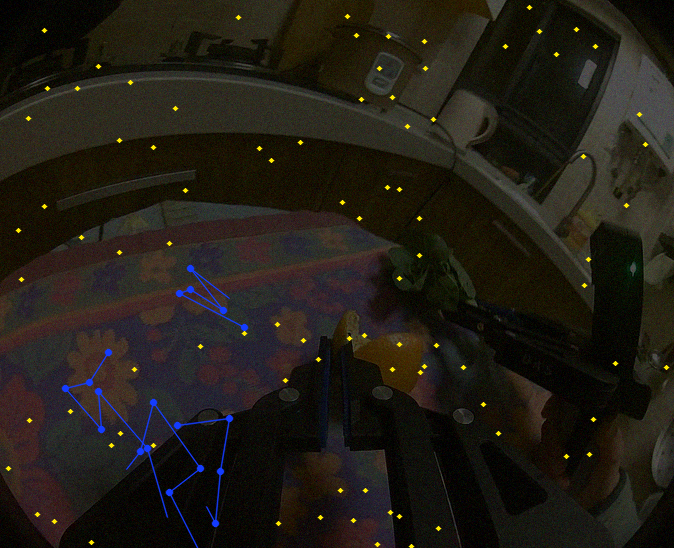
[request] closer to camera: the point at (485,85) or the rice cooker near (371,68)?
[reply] That's the rice cooker near (371,68).
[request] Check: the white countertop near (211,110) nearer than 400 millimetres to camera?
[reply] yep
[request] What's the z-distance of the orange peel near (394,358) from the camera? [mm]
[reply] Somewhere near 113 millimetres.
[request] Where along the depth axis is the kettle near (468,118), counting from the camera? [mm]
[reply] Depth: 693 millimetres.
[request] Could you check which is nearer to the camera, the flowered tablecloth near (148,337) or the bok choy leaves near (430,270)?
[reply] Pretty sure it's the flowered tablecloth.
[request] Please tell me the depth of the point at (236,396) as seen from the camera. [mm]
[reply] 117 millimetres or so.
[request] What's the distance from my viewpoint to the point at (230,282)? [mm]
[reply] About 165 millimetres.
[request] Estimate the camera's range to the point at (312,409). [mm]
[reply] The point at (312,409) sits about 75 millimetres away.
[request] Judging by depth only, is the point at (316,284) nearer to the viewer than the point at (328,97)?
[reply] yep
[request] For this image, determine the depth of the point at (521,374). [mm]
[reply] Estimated at 111 millimetres.
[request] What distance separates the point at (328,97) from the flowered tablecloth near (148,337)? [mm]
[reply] ~340 millimetres
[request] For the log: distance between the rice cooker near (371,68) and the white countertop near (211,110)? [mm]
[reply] Just about 545 millimetres.
